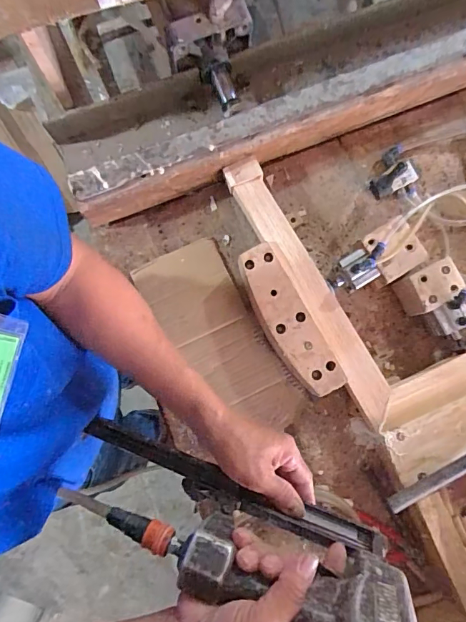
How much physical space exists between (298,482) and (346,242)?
41.8 cm

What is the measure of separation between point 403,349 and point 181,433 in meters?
0.393

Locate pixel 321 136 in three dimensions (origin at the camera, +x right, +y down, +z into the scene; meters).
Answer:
(0.146, -0.289, 0.696)

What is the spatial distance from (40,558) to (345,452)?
3.889 feet

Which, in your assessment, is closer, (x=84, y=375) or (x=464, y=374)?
(x=84, y=375)

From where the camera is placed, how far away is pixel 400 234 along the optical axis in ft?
2.139

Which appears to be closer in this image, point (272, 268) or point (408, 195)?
point (272, 268)

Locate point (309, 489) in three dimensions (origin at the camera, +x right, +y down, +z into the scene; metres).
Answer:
(0.085, 0.200, 0.470)

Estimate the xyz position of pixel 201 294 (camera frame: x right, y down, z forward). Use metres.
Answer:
(-0.052, -0.027, 0.693)

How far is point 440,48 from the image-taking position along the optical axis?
0.659 metres

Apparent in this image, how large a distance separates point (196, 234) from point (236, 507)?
0.433 metres

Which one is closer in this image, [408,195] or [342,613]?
[342,613]

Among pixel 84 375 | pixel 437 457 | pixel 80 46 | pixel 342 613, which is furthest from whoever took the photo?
pixel 80 46

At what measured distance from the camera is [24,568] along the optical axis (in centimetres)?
133.3

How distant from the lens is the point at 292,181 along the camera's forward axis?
72.2 cm

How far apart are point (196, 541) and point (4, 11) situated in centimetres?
65.1

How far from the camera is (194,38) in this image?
0.649 meters

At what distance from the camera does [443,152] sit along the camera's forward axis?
29.28 inches

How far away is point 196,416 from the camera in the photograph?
439mm

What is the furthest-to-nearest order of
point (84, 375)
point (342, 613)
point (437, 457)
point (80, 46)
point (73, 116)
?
point (80, 46) → point (73, 116) → point (437, 457) → point (84, 375) → point (342, 613)

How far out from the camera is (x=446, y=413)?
639 millimetres

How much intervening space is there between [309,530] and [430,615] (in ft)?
1.275

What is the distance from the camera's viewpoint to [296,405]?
683 millimetres
